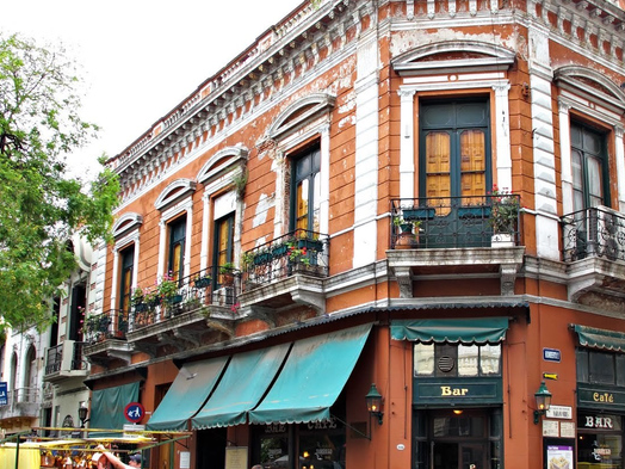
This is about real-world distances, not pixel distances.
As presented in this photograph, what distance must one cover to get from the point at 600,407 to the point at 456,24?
7500 mm

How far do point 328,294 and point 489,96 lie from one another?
4803 mm

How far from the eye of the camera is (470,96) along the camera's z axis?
1600 centimetres

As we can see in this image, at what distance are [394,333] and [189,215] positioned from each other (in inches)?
367

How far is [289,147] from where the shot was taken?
62.2ft

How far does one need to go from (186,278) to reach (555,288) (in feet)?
34.0

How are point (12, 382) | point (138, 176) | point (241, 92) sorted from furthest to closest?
point (12, 382) > point (138, 176) > point (241, 92)

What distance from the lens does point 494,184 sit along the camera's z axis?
15.2 m

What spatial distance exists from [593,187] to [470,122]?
295 cm

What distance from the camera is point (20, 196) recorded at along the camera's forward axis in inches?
722

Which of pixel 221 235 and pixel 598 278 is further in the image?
pixel 221 235

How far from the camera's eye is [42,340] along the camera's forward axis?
33.4 m

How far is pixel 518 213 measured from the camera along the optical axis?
48.3ft

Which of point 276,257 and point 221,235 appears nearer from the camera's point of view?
point 276,257

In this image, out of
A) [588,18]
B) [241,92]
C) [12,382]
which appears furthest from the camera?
[12,382]

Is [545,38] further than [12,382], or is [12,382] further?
[12,382]

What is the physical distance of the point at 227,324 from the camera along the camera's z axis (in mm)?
19550

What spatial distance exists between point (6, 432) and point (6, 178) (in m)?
20.9

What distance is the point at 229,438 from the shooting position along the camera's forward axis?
19.5m

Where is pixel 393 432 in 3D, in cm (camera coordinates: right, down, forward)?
(136, 335, 1468)

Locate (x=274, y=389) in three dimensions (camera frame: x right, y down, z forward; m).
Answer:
(-0.73, 3.01, 16.96)

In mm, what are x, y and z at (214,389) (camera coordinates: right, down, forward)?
(-2157, 3407, 19256)

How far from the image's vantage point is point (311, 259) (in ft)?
55.4
